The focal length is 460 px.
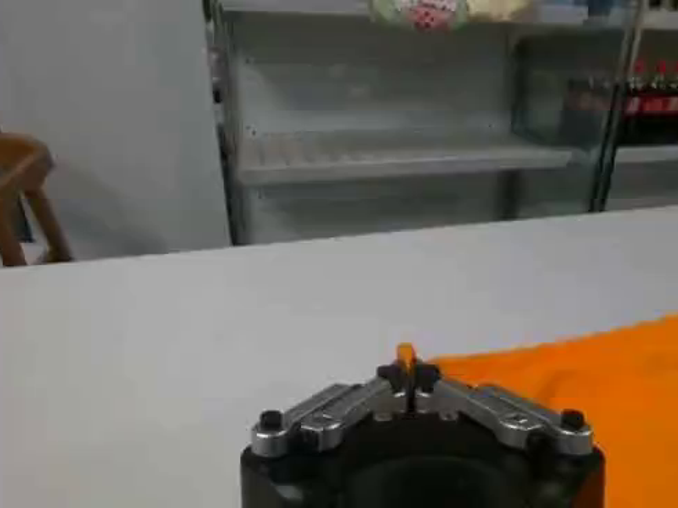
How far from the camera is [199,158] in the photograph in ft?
5.124

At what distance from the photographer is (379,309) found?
0.365 meters

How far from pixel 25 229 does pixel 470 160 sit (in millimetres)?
1422

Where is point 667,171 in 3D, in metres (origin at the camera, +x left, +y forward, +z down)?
(-1.340, 1.737, -0.336)

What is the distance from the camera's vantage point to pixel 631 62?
41.36 inches

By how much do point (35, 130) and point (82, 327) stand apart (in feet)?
4.655

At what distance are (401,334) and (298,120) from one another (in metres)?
1.195

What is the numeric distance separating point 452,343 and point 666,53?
5.922ft

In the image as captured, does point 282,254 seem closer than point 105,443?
No

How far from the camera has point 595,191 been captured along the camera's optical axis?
1182mm

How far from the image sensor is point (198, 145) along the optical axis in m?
1.545

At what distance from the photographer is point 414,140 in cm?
135.3

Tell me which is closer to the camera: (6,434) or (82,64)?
(6,434)

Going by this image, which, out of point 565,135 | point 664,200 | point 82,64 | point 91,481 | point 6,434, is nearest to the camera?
point 91,481

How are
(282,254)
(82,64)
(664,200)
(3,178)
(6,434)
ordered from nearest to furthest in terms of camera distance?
1. (6,434)
2. (282,254)
3. (3,178)
4. (82,64)
5. (664,200)

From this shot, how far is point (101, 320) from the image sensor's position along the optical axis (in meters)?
0.364

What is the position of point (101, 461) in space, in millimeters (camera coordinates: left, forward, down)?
(119, 239, 105)

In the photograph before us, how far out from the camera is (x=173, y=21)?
1399mm

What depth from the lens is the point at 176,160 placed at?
1563mm

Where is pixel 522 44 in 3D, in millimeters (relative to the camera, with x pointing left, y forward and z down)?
(-584, 1401, -664)

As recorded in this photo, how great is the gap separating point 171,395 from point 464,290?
0.242 metres

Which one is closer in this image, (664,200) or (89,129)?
(89,129)

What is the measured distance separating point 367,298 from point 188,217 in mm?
1381
